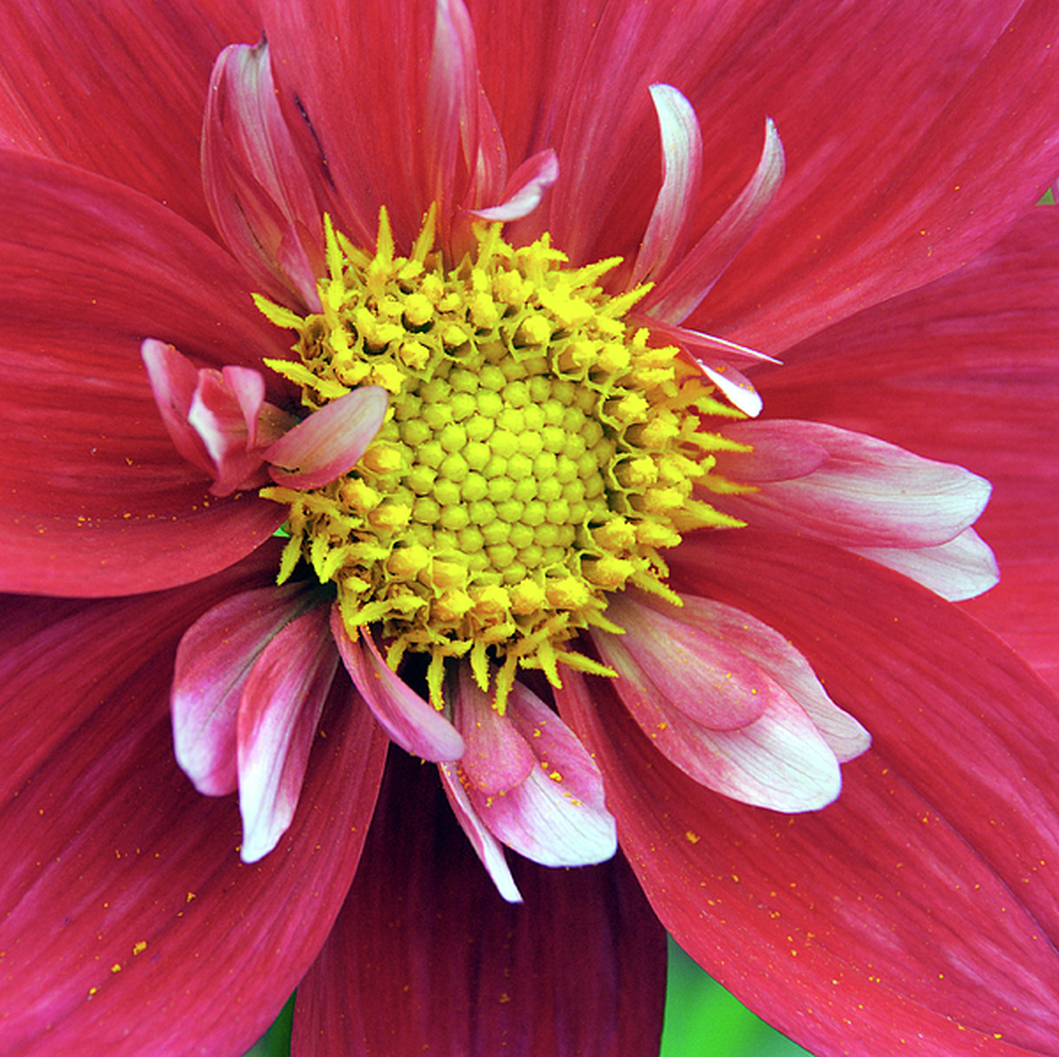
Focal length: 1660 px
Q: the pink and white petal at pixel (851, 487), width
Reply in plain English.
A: Somewhere near 5 mm.
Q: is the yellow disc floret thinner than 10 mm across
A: No.
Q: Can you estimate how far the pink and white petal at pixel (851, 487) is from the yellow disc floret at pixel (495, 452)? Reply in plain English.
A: Straight line: 17 mm.
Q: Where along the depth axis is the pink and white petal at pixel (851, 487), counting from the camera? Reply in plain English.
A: It's 80 mm away.
